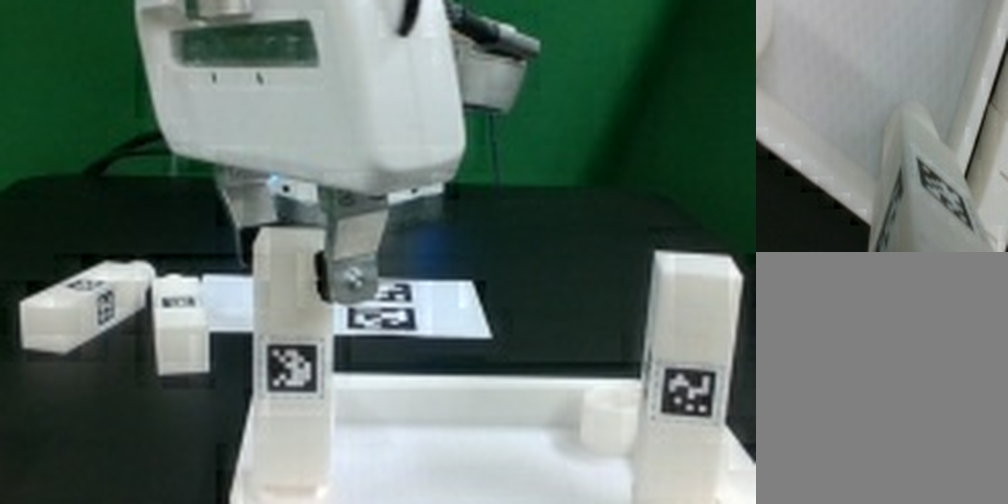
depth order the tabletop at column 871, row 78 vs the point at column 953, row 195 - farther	the tabletop at column 871, row 78
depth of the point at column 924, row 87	7.3 in
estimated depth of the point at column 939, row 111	7.4 in
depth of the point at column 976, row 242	3.6 in
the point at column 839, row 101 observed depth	7.4 in
